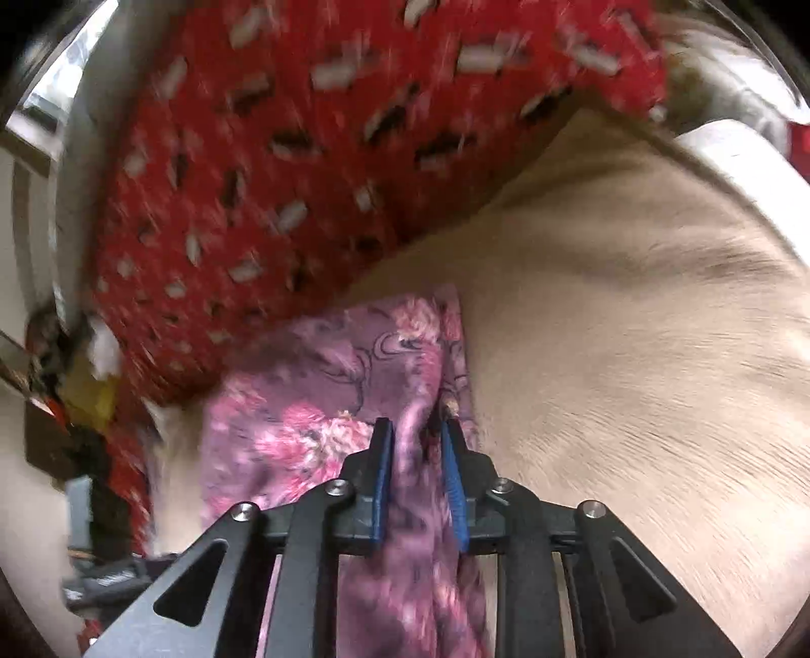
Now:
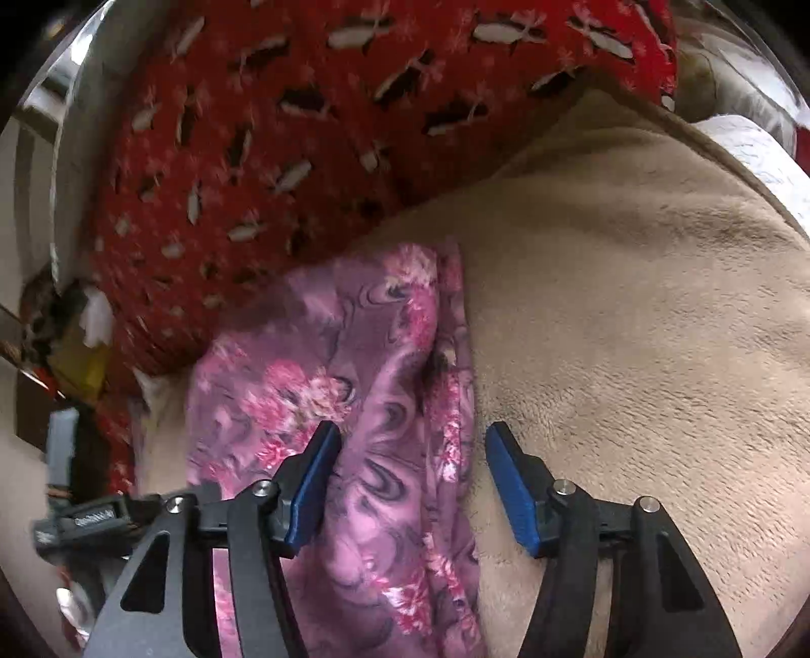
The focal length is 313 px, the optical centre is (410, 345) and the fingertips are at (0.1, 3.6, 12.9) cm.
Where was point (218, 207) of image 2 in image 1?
[217, 248]
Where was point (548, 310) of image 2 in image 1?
[543, 357]
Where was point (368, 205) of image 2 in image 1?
[364, 242]
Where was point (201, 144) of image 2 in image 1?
[195, 187]
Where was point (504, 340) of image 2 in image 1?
[502, 388]
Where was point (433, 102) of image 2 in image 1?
[421, 137]
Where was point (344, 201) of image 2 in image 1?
[341, 240]
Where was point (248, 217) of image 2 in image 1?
[248, 258]
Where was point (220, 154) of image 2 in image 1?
[215, 197]
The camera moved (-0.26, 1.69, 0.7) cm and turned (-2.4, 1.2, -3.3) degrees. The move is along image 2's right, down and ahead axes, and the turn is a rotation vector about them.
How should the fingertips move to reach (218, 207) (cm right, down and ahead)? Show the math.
Match in image 1: (217, 248)
Lens distortion: too large to triangulate
Depth by eye ~ 22.8 cm
Right of the camera ~ -17.7 cm
Down from the camera ~ -12.7 cm
From the fingertips = (right, down, depth) - fingertips = (-17.7, -12.7, 22.8) - (0.1, 3.6, 12.9) = (-17.8, -16.3, 9.9) cm
Between the fingers? no
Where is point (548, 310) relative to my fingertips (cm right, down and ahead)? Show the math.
Match in image 1: (543, 357)
Lens distortion: too large to triangulate
Depth by eye ~ 11.6 cm
Right of the camera ~ 5.5 cm
Down from the camera ~ -1.4 cm
From the fingertips = (right, down, depth) - fingertips = (5.5, -1.4, 11.6) - (0.1, 3.6, 12.9) = (5.4, -5.0, -1.3) cm
Between the fingers? no
